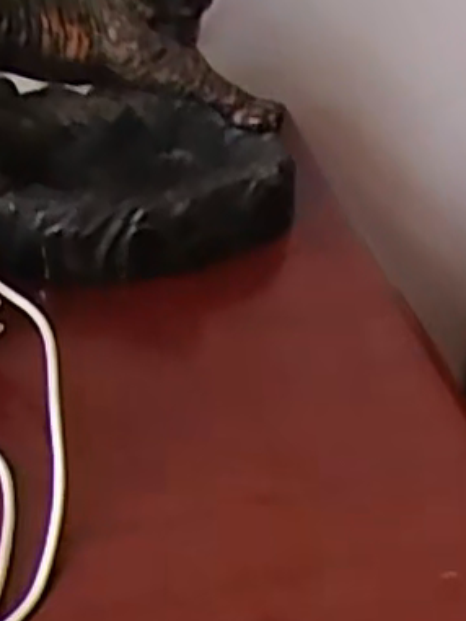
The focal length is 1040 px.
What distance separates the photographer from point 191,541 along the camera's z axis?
0.353m

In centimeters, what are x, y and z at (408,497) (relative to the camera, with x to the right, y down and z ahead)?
(6.3, 6.8, 37.2)

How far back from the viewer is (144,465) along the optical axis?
0.379 meters

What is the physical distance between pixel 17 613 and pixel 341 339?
0.173 metres

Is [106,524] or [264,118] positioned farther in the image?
[264,118]

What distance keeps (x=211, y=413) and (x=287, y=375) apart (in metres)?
0.036

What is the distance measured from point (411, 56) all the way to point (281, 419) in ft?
2.116

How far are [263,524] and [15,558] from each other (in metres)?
0.085

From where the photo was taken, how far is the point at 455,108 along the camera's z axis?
1.059 meters

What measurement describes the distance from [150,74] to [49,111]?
0.181 ft

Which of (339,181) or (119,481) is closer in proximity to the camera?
(119,481)

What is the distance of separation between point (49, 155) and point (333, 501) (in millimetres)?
251

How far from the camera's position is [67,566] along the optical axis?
1.121 ft

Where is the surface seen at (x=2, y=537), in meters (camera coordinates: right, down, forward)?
(-0.079, 0.077, 0.350)

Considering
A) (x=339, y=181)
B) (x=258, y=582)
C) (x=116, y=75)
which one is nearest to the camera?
(x=258, y=582)

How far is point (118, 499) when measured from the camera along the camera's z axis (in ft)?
1.202

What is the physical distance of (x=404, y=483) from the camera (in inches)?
14.77

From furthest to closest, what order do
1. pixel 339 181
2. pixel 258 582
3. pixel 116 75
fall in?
pixel 339 181 > pixel 116 75 > pixel 258 582

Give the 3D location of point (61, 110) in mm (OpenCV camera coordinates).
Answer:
(-85, -98, 522)

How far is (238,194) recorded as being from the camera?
47.9 cm

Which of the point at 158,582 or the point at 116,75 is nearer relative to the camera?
the point at 158,582

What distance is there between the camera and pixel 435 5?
90.0 cm

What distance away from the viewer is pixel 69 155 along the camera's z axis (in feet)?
1.727
